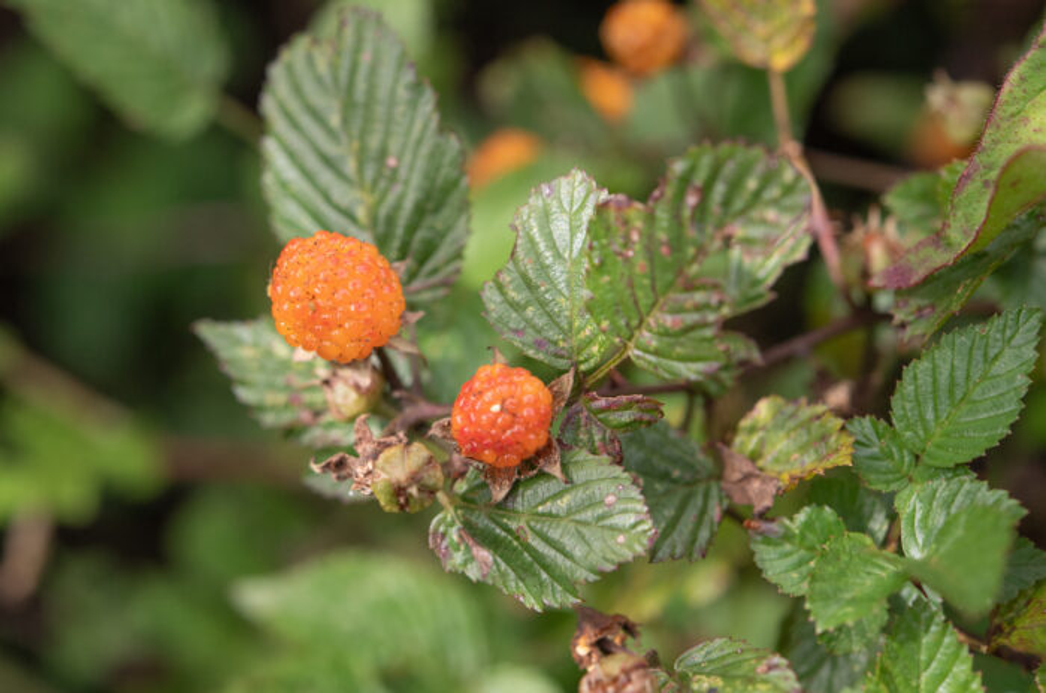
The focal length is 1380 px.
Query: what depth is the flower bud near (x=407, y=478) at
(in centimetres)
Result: 14 centimetres
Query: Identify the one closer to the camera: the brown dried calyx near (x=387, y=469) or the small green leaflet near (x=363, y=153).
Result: The brown dried calyx
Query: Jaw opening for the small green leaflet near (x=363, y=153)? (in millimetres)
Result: 24 millimetres
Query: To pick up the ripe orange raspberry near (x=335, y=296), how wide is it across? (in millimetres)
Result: 15 millimetres
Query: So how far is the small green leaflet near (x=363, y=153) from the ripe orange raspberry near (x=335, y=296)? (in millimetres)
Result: 38 millimetres
